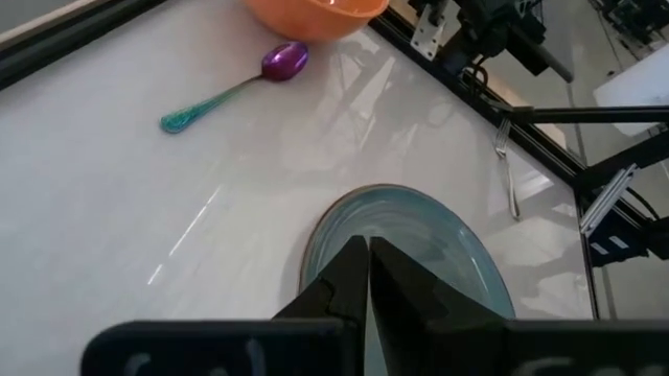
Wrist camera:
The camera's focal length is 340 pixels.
**closest to cam between the spot at x=455, y=37 and the spot at x=258, y=315?**
the spot at x=258, y=315

**Estimate the camera's range to the spot at x=463, y=232. No need to be exact.**
about 41 cm

**Which is more close to camera, the spot at x=199, y=286 or the spot at x=293, y=171?**
the spot at x=199, y=286

**Check which of the spot at x=444, y=137 and the spot at x=199, y=295 is farther from the camera.**
the spot at x=444, y=137

